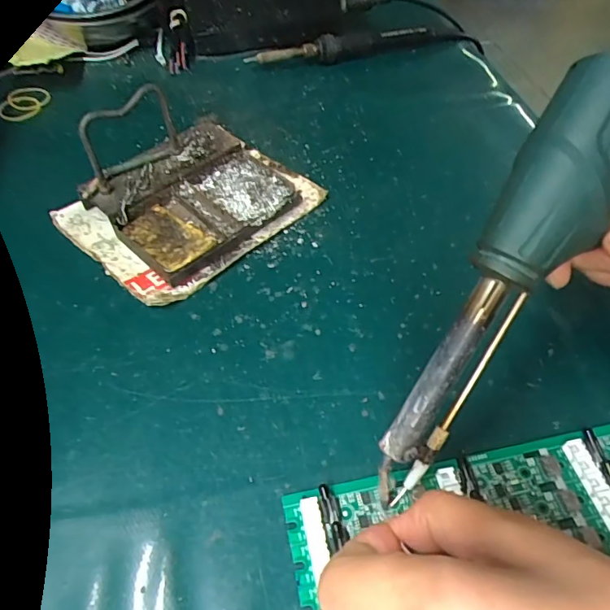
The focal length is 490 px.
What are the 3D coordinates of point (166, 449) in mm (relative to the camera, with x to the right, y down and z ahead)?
(-67, 70, 237)

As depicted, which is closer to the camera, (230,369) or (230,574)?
(230,574)

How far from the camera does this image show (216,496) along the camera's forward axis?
8.86 inches

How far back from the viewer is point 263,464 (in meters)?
0.234

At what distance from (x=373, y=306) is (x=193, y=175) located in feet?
0.510

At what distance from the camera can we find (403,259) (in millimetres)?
316

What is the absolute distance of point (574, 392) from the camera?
0.259 metres

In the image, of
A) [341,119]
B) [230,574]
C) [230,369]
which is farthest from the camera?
[341,119]

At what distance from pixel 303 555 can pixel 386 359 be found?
108mm

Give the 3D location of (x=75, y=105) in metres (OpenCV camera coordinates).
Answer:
(-0.200, -0.174, 0.429)

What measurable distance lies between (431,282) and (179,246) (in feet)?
0.521

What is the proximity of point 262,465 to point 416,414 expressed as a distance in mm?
81

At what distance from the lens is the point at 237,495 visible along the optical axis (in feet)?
0.739

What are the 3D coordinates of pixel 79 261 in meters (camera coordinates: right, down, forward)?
(-0.143, -0.028, 0.312)

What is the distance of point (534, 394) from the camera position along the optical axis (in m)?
0.257

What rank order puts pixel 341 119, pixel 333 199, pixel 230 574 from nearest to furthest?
pixel 230 574
pixel 333 199
pixel 341 119

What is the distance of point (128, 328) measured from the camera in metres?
0.283

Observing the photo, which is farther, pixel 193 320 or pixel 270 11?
pixel 270 11

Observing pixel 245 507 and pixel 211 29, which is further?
pixel 211 29

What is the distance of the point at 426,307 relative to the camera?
0.293 m

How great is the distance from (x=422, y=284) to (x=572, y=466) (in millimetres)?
127

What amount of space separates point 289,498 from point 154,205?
208mm

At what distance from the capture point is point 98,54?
0.473 m
